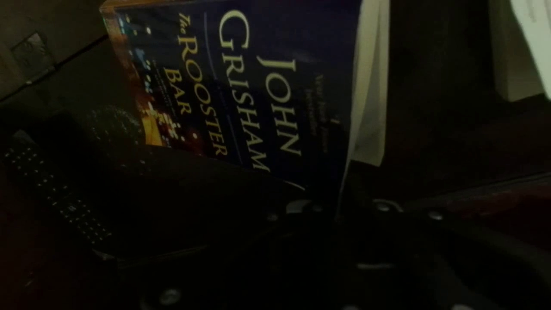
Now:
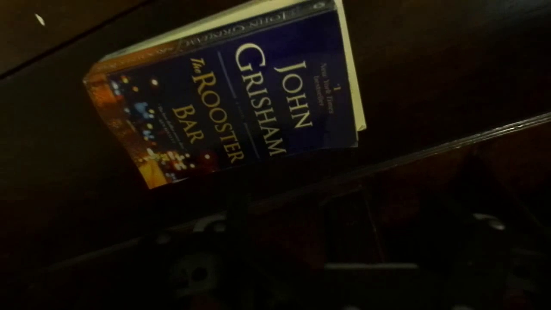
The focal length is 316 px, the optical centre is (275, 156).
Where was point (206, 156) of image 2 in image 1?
moved
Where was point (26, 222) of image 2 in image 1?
[227, 177]
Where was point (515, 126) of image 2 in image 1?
out of view
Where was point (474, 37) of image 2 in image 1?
out of view
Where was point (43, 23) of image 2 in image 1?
out of view
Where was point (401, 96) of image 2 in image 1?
out of view
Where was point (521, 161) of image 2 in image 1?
out of view
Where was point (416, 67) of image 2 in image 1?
out of view
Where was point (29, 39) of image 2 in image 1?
out of view
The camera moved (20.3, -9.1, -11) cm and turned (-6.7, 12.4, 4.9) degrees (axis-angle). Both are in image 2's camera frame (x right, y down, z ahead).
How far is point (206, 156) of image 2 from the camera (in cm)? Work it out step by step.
Match in image 1: it moved, so can't triangulate
Depth by eye ≈ 28.3 cm
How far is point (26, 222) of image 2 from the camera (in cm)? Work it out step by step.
Match in image 1: (227, 177)
Lens distortion: small
Without the rotation = (227, 177) rotated by (6.7, -12.4, -4.9) degrees = (154, 147)
Disparity in x = 154 - 26 = 128 px
Pixels from centre = 154 - 275 = -121 px
Depth = (focal length * move right - pixels from centre * move ahead) / disparity = (316 * 20.3 - (-121) * (-11)) / 128 = (6414.8 - 1331) / 128 = 5083.8 / 128 = 39.7 cm
